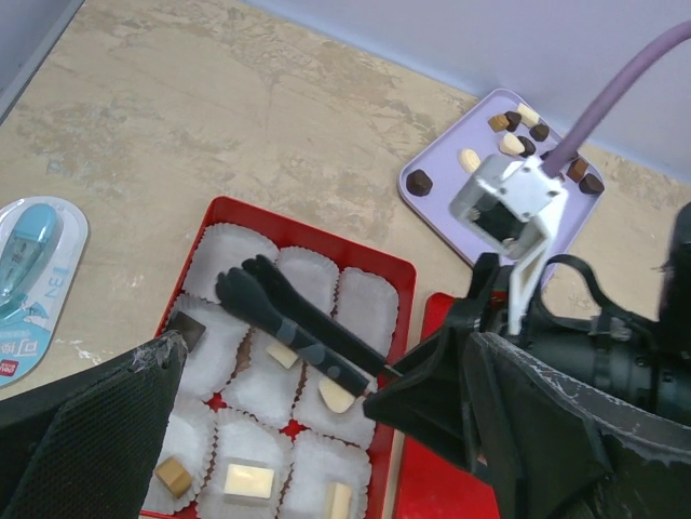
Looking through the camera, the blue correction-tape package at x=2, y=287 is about three hundred sixty-six millimetres away.
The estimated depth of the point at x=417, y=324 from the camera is four hundred eighty-one millimetres.
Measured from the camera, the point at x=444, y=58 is six hundred sixty-four millimetres away.
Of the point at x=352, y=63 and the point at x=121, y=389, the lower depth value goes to the point at x=121, y=389.
